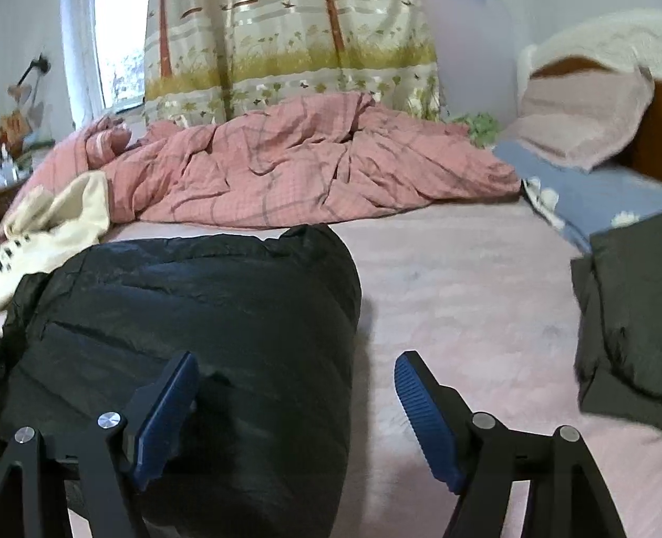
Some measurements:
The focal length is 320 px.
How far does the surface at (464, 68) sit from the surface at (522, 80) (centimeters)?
26.8 cm

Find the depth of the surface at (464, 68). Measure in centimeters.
107.5 cm

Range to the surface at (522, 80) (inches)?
40.3 in

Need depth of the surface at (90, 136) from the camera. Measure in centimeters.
63.1 cm

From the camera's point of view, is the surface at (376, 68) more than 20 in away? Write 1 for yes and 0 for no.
1

